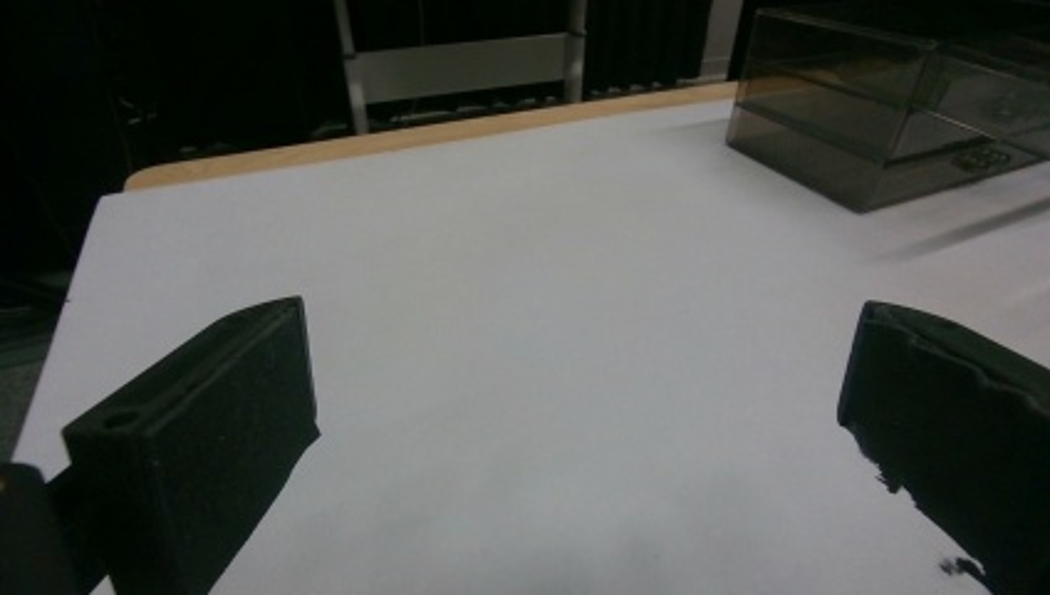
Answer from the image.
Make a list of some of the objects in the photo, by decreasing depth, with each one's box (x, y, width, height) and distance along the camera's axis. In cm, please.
1. gray metal chair: [334, 0, 253, 134], 195.0 cm
2. transparent plastic box: [728, 2, 322, 209], 33.9 cm

